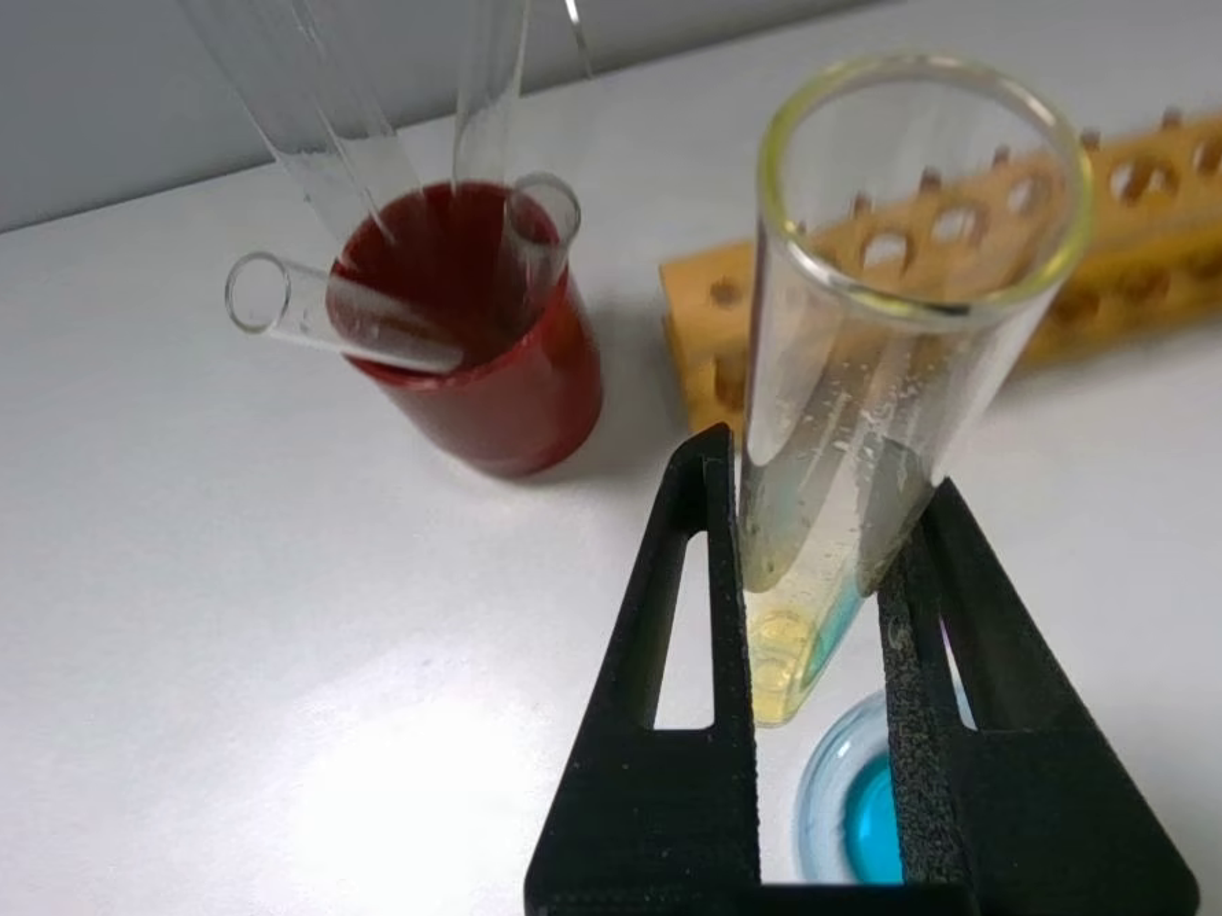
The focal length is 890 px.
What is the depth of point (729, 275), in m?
0.28
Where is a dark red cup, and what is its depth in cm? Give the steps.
Position in the image: (503, 414)
Edges: (382, 215), (565, 456)
Size in the image = √((565 − 382)² + (456 − 215)²) = 303 px
Actual size ≈ 10.9 cm
Depth = focal length × actual size ÷ size in the image = 890 × 10.9 ÷ 303 = 32.0 cm
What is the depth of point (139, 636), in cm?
35.2
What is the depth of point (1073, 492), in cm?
34.1
